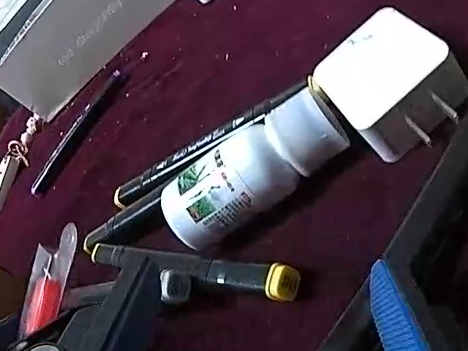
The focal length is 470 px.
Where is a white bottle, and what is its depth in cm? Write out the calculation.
Location: (254, 166)
Edges: (168, 225), (333, 115)
Apparent span = √((333 - 168)² + (225 - 115)²) = 198 px
True span ≈ 8.2 cm
Distance = focal length × true span / apparent span = 470 × 8.2 / 198 = 19.5 cm
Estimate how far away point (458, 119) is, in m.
0.149
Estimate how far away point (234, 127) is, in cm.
23.0
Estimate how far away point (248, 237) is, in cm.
20.1
